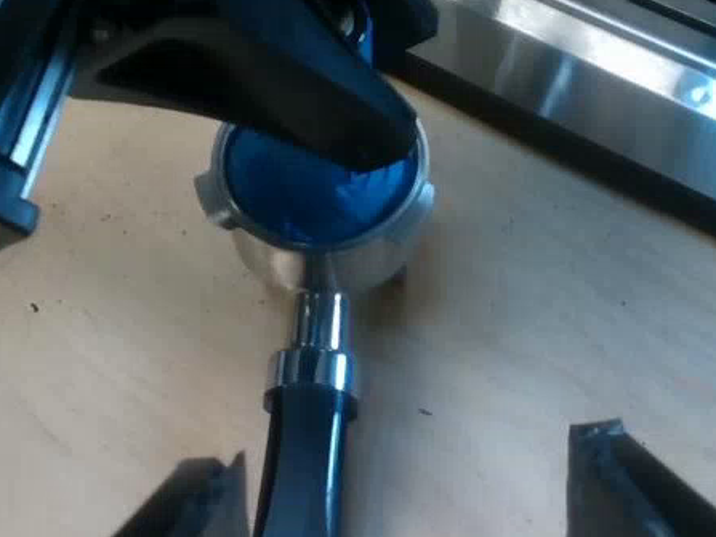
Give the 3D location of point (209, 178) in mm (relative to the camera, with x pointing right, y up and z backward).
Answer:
(-40, 24, -263)

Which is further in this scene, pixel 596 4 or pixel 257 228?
pixel 596 4

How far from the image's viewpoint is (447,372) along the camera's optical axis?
0.302m

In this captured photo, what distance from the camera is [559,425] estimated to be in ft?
0.952

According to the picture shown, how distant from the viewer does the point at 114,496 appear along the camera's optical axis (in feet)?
0.927

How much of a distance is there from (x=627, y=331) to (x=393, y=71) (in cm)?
13.5

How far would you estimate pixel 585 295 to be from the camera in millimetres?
316

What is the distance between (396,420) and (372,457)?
14 mm

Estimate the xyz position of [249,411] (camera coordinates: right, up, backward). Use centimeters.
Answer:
(-3.3, -4.3, -29.6)

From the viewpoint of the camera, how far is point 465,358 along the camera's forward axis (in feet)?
0.999

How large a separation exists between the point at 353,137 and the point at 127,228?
14.5cm

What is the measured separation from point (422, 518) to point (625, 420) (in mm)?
69

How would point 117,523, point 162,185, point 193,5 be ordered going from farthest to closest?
point 162,185 > point 117,523 > point 193,5

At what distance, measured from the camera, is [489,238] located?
0.330 m

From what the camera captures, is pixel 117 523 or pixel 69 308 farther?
pixel 69 308

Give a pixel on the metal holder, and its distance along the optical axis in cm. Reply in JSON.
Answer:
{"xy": [348, 255], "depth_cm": 25.9}

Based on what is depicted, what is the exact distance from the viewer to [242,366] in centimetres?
30.5

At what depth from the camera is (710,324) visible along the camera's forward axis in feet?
1.013
